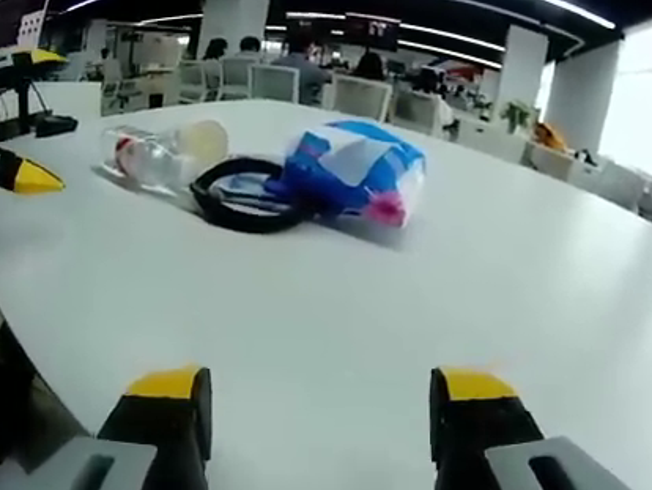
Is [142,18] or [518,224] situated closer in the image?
[518,224]

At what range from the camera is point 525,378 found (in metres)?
0.18

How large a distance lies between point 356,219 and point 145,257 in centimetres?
21.7

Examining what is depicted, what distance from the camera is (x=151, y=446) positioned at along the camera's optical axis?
0.06 m

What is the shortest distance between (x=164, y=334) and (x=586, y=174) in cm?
380.0

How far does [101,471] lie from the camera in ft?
0.16

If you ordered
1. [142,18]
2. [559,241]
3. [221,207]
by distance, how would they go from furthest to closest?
[142,18] → [559,241] → [221,207]

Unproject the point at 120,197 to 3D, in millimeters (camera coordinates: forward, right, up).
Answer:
(304, -220, 48)

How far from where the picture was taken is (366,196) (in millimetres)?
313

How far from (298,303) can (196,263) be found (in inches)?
3.33

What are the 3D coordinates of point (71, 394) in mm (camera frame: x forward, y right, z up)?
(117, -125, -78)

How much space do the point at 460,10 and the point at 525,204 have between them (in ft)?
17.43

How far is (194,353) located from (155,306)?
0.157 feet

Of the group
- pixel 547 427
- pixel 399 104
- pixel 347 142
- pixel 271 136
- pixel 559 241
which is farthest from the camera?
pixel 399 104

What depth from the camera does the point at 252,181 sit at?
364mm

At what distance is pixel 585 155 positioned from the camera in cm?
281.9

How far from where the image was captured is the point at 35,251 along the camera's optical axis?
0.20 m

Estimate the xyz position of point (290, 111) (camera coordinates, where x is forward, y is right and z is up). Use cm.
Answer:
(102.3, -11.3, 43.8)

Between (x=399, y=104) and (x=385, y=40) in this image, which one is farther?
(x=385, y=40)

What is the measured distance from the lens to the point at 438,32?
14.168ft

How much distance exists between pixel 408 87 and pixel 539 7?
3081 mm

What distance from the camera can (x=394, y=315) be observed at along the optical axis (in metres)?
0.23

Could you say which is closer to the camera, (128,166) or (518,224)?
(128,166)
